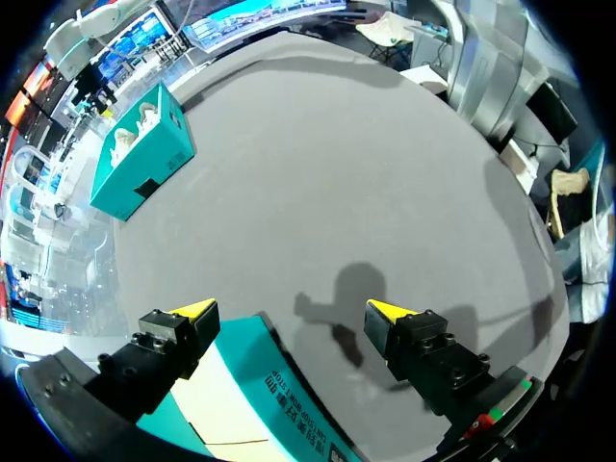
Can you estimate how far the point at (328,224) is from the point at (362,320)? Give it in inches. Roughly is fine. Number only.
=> 6
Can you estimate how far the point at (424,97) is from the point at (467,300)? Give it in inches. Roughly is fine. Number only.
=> 19
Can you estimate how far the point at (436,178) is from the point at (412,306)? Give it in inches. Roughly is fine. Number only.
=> 9
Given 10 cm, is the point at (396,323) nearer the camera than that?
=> yes
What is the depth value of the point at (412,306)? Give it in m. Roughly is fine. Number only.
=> 0.25
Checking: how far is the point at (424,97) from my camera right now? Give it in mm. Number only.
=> 366
